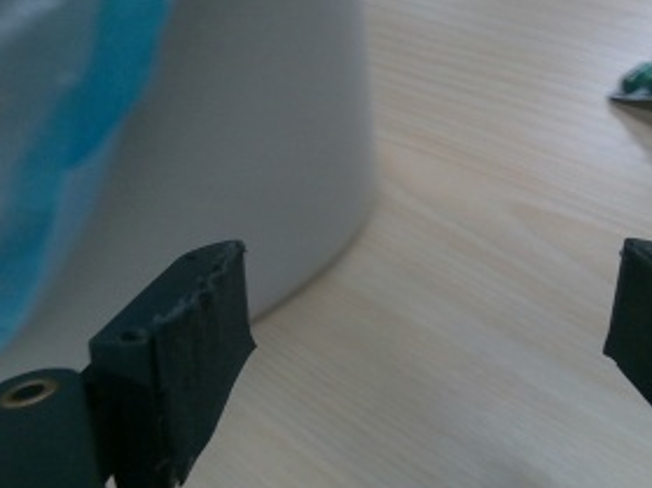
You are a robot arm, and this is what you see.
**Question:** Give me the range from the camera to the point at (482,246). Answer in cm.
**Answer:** Around 18.8 cm

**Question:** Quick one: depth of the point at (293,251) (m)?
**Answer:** Around 0.195 m

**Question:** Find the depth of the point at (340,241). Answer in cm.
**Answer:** Around 19.9 cm

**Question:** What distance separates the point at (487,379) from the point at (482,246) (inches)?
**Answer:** Around 2.0 in

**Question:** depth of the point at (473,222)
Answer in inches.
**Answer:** Around 7.7 in

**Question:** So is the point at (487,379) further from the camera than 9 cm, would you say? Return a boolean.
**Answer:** True

